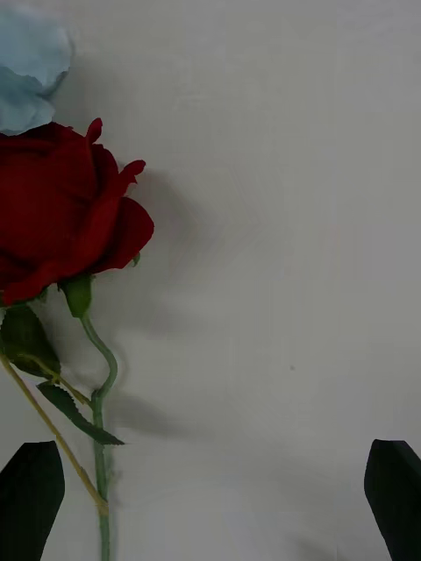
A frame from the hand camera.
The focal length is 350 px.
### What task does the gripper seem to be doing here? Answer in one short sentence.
It seems to be getting ready to pick up one of the artificial flowers, though it isn't holding anything yet.

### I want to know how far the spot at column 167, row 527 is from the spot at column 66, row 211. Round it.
21 centimeters

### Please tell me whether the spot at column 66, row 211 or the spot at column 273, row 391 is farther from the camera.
The spot at column 273, row 391

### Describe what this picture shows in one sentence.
A red artificial-looking rose with a green stem and leaves lies on a plain whitish surface, with part of a pale blue flower above it and dark gripper fingers at the lower left and right edges.

